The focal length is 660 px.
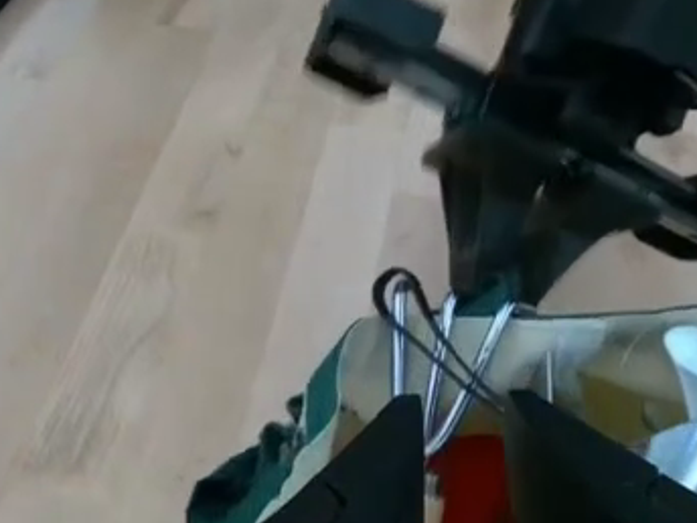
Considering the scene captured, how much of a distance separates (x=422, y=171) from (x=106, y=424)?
21.8 cm

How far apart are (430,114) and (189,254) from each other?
17.3cm

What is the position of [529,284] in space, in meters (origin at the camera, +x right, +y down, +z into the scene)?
(0.062, 0.008, 0.221)

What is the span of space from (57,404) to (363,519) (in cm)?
28.5

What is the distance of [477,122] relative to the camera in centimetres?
21.1

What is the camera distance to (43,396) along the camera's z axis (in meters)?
0.313

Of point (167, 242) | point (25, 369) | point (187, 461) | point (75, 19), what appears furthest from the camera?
point (75, 19)

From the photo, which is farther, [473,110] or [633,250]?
[633,250]

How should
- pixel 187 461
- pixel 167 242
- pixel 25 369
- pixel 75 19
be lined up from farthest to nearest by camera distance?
pixel 75 19 > pixel 167 242 > pixel 25 369 > pixel 187 461

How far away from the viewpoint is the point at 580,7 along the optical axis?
0.193 metres

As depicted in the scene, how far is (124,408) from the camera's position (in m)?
0.308

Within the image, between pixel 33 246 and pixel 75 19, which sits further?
pixel 75 19

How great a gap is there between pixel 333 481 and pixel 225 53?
0.426 meters

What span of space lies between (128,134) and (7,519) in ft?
0.752

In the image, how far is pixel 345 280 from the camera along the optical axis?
34.6cm

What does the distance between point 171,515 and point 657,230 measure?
238 mm

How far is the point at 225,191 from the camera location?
1.263 ft

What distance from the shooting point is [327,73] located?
9.62 inches

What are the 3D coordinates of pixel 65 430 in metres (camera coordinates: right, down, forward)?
(-0.128, 0.077, 0.303)

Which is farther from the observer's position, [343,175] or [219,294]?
[343,175]

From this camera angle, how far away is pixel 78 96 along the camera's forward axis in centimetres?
43.6

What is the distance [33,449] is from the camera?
298 mm

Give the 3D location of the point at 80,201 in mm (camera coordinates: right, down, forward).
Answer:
(-151, -33, 384)
